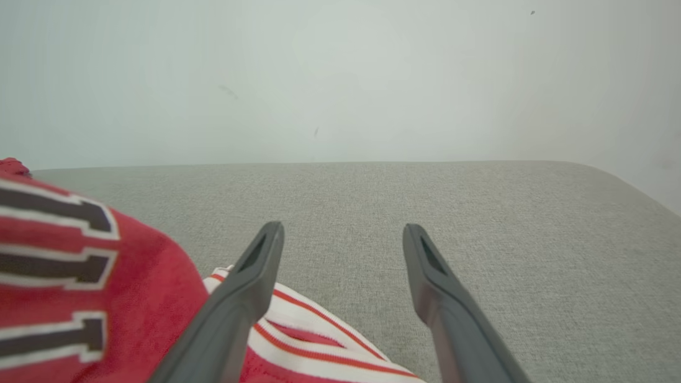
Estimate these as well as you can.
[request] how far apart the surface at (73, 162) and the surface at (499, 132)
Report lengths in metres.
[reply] I get 0.942 m.
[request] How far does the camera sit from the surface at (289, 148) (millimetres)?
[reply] That's 644 mm.
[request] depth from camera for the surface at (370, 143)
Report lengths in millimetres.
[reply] 623 mm or so.
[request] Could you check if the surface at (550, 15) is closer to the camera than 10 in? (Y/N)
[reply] N
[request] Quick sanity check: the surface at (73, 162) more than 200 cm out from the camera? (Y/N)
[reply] N
